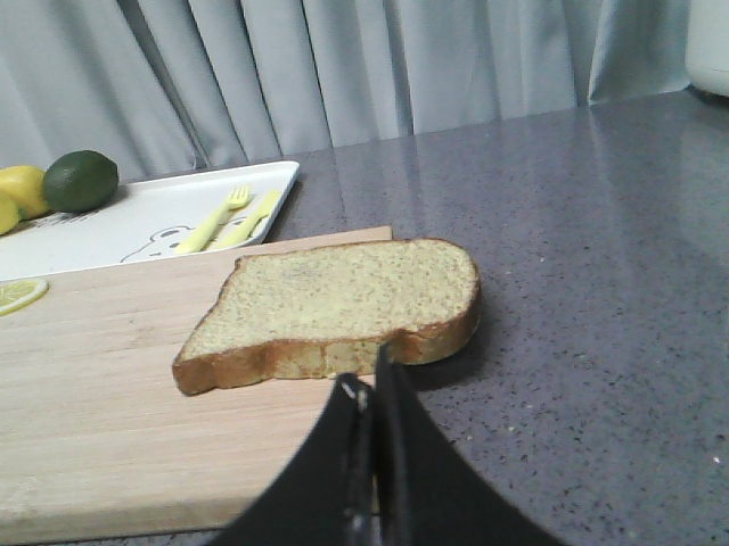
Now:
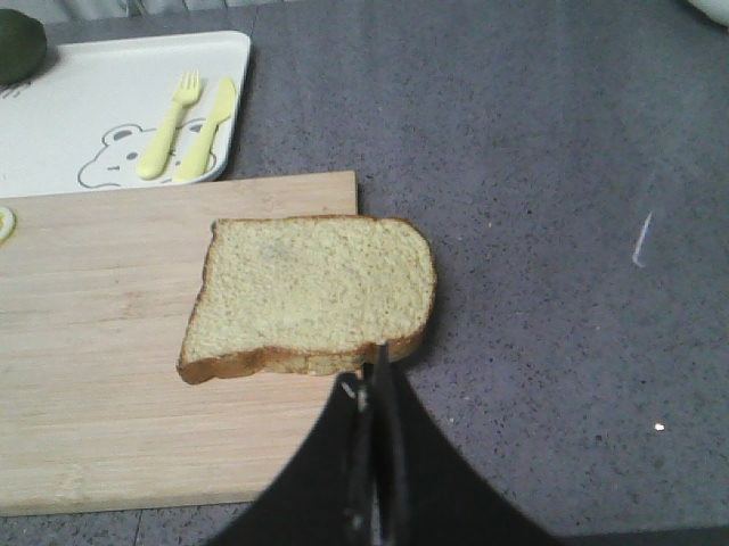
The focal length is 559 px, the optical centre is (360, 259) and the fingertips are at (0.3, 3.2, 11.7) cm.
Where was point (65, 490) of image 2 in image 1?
[11, 503]
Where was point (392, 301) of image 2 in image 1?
[426, 296]
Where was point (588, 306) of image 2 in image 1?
[673, 314]
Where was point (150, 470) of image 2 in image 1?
[120, 478]
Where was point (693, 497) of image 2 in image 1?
out of view
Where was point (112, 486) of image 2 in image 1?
[68, 497]
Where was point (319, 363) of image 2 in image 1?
[338, 356]
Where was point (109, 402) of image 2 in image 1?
[92, 417]
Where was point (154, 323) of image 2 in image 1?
[161, 349]
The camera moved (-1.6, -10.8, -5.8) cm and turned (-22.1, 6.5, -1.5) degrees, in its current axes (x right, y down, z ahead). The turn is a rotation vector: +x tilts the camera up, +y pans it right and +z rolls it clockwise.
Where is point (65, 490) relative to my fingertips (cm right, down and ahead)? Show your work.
Match in image 1: (11, 503)
Lens distortion: small
With the camera's turn undone = (11, 503) rotated by (22.1, -6.5, 1.5) degrees = (-52, 273)
Shift in y = 273 - 490 = -217 px
Pixels from centre = 273 - 259 = 14 px
Depth = (focal length · move down - pixels from centre · move ahead) / shift = (559 · (-10.8) - 14 · (-5.8)) / (-217) = (-6037.2 - (-81.2)) / (-217) = -5956 / (-217) = 27.4 cm
Right of the camera ≈ -14.3 cm
Down from the camera ≈ 11.2 cm
Offset = (right, down, depth) - fingertips = (-14.3, 11.2, 27.4) - (0.3, 3.2, 11.7) = (-14.6, 8.0, 15.7) cm
Between the fingers? no
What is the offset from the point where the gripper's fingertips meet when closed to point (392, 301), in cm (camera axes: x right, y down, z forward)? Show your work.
Match in image 1: (426, 296)
Lens distortion: small
With the camera's turn undone = (426, 296) rotated by (22.1, -6.5, 1.5) degrees = (365, 75)
Shift in y = 75 - 301 = -226 px
Pixels from centre = 75 - 259 = -184 px
Depth = (focal length · move down - pixels from centre · move ahead) / shift = (559 · (-10.8) - (-184) · (-5.8)) / (-226) = (-6037.2 - 1067.2) / (-226) = -7104.4 / (-226) = 31.4 cm
Right of the camera = (x - centre x) · depth / focal length = (392 - 360) · 31.4 / 559 = 1.8 cm
Down from the camera = (y - centre y) · depth / focal length = (301 - 259) · 31.4 / 559 = 2.4 cm
Offset = (right, down, depth) - fingertips = (1.8, 2.4, 31.4) - (0.3, 3.2, 11.7) = (1.5, -0.8, 19.7) cm
Between the fingers? no
